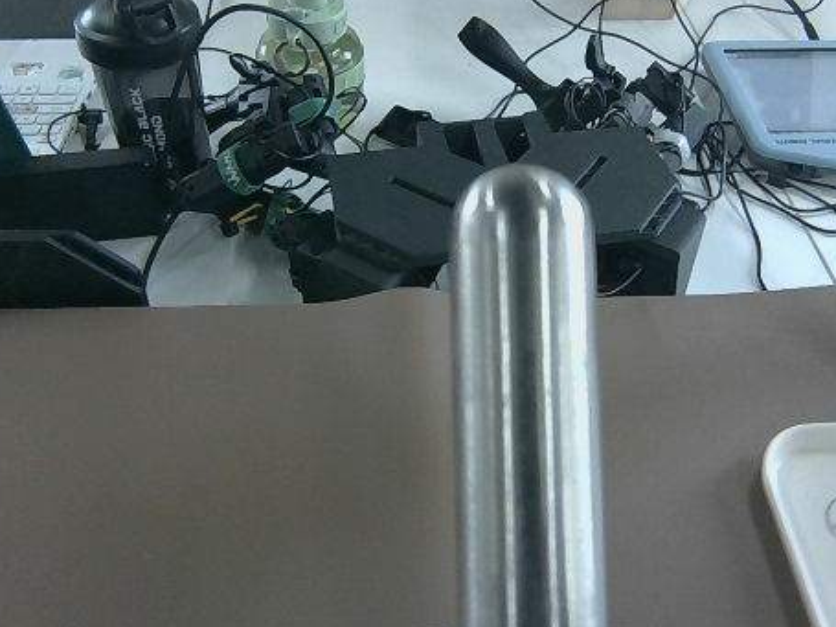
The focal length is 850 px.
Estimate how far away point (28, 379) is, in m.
0.48
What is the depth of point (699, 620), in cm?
38.9
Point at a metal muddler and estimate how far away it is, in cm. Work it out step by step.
Pixel: (526, 267)
Edges: (455, 416), (595, 413)
Size in the image = sqrt((595 - 455)^2 + (416 - 413)^2) = 140 px
Actual size: about 1.7 cm
Depth = focal length * actual size / size in the image = 850 * 1.7 / 140 = 10.3 cm
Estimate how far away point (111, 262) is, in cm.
52.6
